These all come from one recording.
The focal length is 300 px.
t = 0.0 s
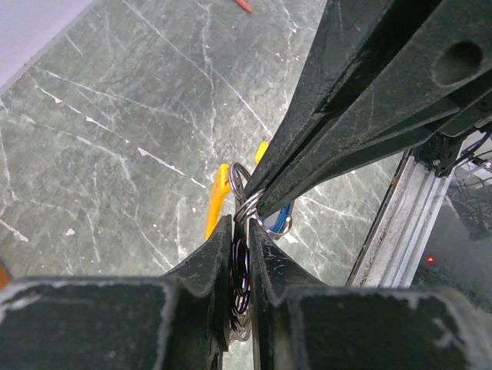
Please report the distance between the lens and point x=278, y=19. roughly 66.0 cm
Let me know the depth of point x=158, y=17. roughly 63.5 cm
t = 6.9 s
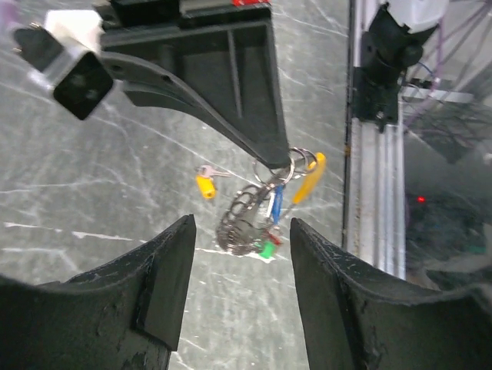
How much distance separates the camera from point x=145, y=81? roughly 18.0 cm
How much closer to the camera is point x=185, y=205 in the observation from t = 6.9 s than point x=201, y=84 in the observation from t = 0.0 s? 9.5 cm
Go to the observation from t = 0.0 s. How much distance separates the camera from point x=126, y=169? roughly 53.0 cm
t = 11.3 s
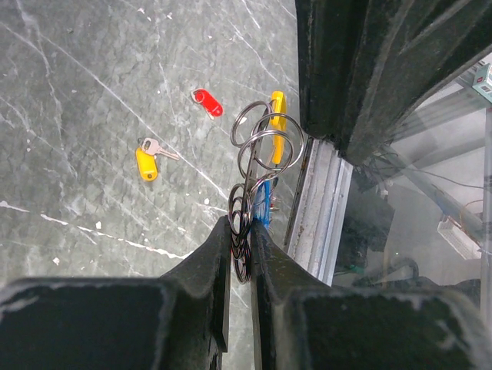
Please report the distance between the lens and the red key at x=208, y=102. roughly 45.8 cm
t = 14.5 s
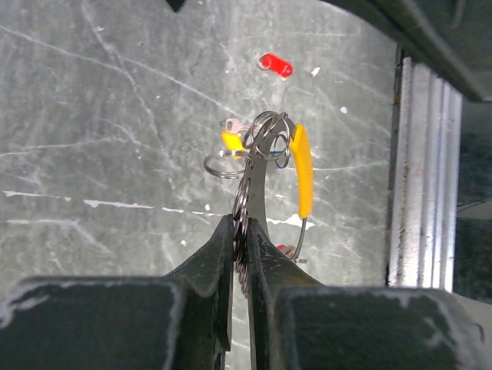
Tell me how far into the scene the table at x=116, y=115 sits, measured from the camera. roughly 44.0 cm
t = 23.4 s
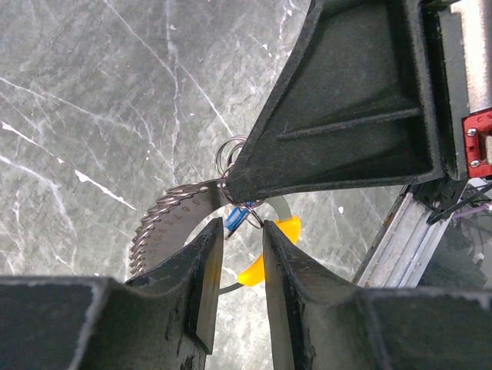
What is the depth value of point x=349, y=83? roughly 10.2 cm
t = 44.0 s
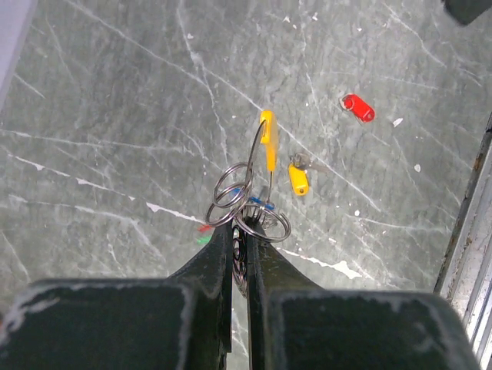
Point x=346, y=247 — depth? roughly 43.1 cm
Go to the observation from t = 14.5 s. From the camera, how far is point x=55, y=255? roughly 42.1 cm
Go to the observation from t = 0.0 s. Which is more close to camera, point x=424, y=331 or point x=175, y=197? point x=424, y=331
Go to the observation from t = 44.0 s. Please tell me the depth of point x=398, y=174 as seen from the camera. roughly 42.9 cm
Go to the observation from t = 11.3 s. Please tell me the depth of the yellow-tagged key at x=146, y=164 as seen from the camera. roughly 40.5 cm
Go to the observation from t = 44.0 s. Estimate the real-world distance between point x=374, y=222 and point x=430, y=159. roughly 12.0 cm
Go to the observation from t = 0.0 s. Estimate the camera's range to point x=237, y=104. roughly 58.7 cm
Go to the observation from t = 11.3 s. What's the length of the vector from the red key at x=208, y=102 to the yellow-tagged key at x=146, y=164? roughly 13.5 cm
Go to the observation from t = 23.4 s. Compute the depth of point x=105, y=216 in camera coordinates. roughly 42.0 cm
